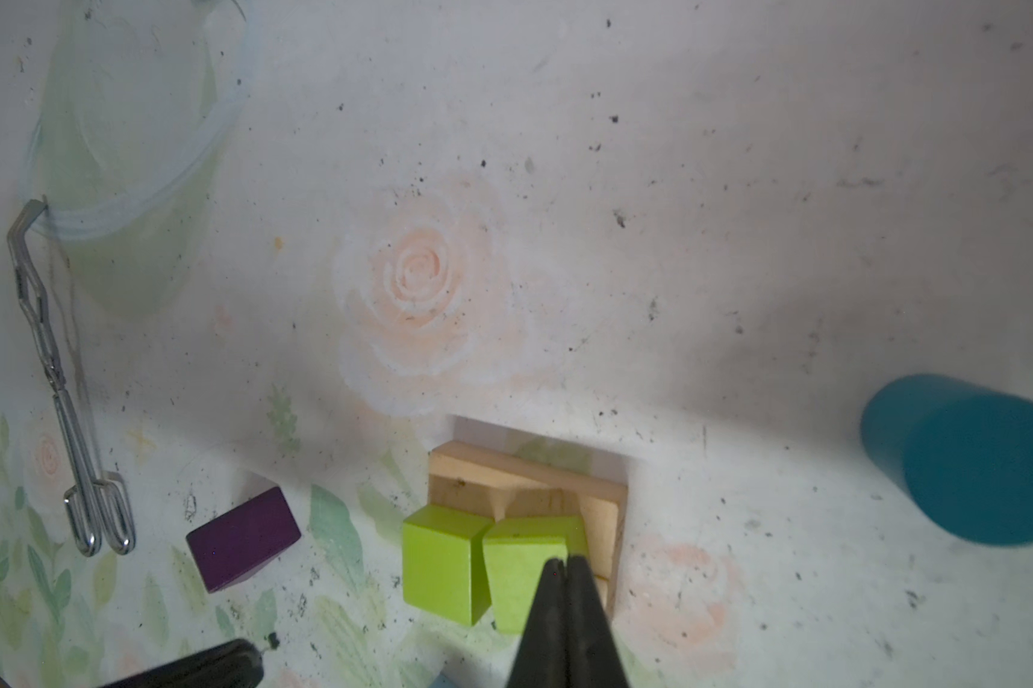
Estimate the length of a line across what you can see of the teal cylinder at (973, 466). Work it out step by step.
Real span ≈ 2.9 cm
Opposite edges: (954, 534), (995, 391)
Apparent span = sqrt((995 - 954)^2 + (534 - 391)^2) = 149 px
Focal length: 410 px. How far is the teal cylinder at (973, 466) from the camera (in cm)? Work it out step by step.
Distance from the camera = focal length * real span / apparent span = 410 * 2.9 / 149 = 8.0 cm
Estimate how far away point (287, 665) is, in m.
0.223
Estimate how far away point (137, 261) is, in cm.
24.7
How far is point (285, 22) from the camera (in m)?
0.187
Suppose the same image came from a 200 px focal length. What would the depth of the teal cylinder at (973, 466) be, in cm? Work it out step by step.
Distance from the camera = focal length * real span / apparent span = 200 * 2.9 / 149 = 3.9 cm
